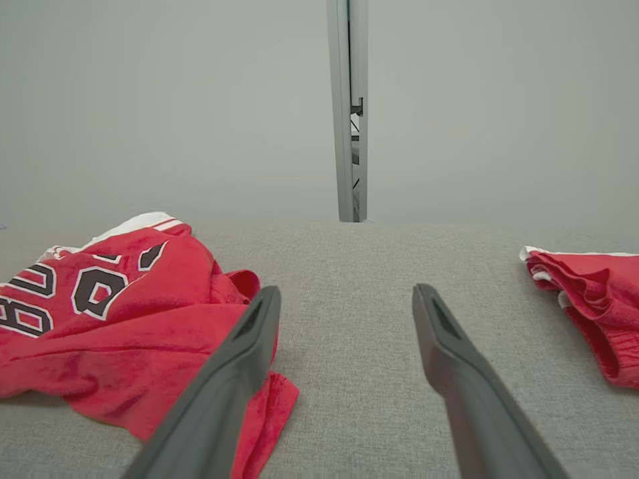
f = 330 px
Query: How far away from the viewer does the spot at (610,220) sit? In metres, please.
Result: Roughly 0.655 metres.
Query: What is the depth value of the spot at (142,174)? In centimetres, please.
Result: Roughly 78.6 centimetres.
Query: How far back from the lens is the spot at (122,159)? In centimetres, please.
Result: Roughly 77.7 centimetres.
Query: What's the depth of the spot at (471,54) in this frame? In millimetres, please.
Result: Roughly 569 millimetres.
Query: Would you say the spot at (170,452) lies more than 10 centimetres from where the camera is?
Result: No.
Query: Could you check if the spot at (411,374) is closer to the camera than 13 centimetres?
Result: No.
